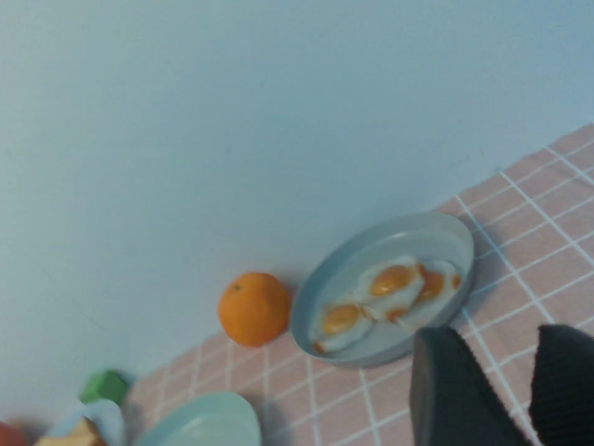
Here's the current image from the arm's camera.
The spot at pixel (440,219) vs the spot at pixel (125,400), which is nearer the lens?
the spot at pixel (440,219)
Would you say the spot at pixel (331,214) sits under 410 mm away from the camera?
nope
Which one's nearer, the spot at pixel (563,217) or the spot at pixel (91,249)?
the spot at pixel (563,217)
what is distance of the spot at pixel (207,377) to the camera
647 mm
